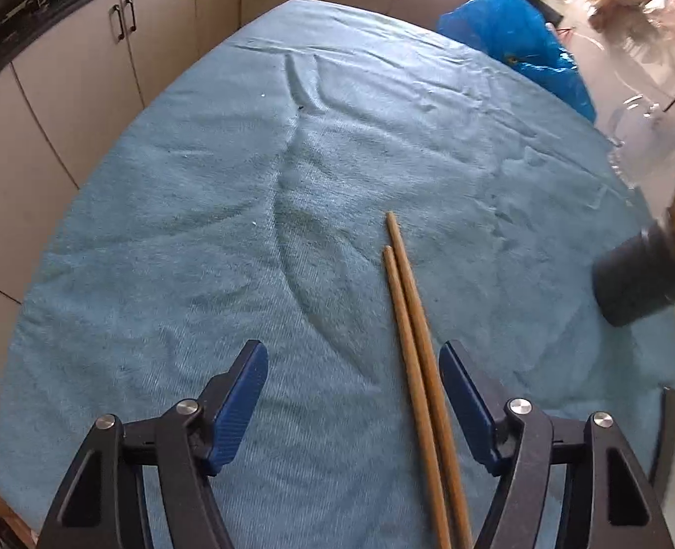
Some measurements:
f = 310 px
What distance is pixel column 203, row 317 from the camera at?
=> 14.8cm
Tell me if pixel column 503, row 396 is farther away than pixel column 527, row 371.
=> No
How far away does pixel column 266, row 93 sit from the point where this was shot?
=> 22.3cm
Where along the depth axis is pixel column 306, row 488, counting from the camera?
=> 12.2cm
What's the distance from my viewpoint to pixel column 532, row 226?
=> 21.9cm
